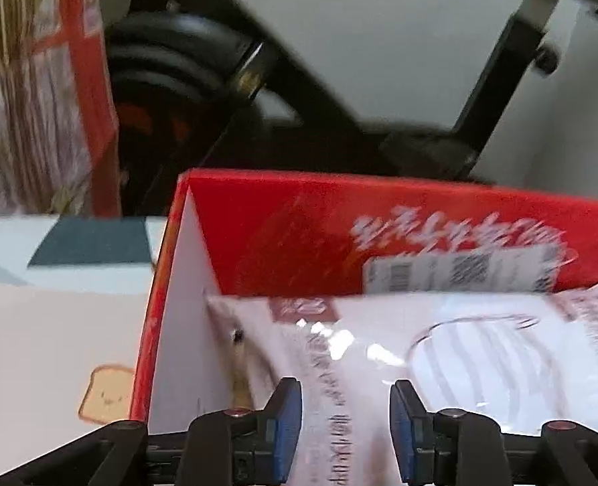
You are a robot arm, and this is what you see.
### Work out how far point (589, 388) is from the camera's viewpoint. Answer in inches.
8.4 inches

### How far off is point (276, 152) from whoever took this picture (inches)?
33.2 inches

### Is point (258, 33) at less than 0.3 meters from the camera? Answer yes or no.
no

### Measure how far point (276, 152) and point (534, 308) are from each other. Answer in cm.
65.0 centimeters

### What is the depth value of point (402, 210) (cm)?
26.2 centimeters

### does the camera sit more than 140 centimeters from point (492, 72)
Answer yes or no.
no

